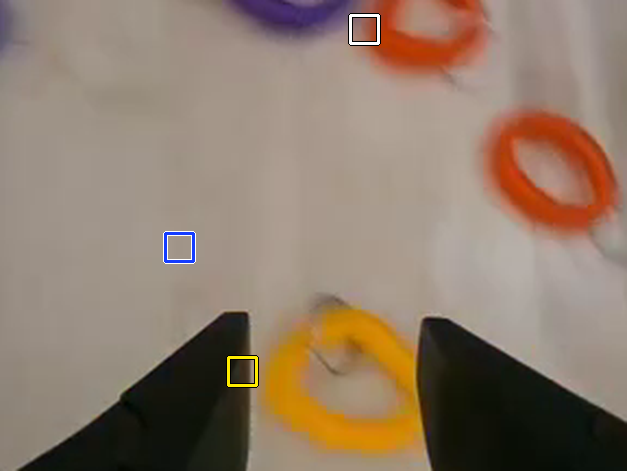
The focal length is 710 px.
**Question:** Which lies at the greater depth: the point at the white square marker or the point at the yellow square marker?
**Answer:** the point at the white square marker

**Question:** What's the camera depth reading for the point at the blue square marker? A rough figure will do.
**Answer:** about 21 cm

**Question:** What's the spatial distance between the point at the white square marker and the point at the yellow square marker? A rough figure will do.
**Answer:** about 20 cm

